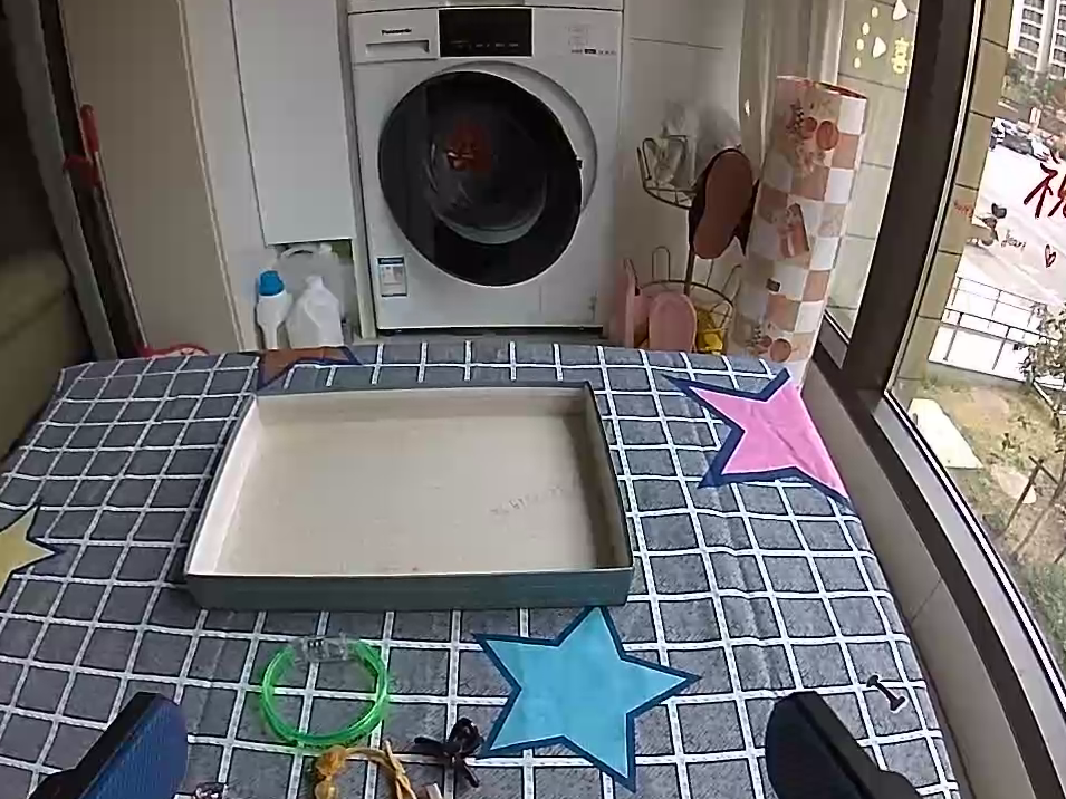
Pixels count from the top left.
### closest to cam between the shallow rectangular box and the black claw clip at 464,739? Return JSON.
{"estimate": "black claw clip"}

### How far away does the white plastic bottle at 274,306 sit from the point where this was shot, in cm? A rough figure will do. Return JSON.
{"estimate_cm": 153}

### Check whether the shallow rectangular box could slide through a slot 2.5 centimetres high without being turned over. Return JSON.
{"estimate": false}

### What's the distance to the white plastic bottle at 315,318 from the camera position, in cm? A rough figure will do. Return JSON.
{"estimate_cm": 153}

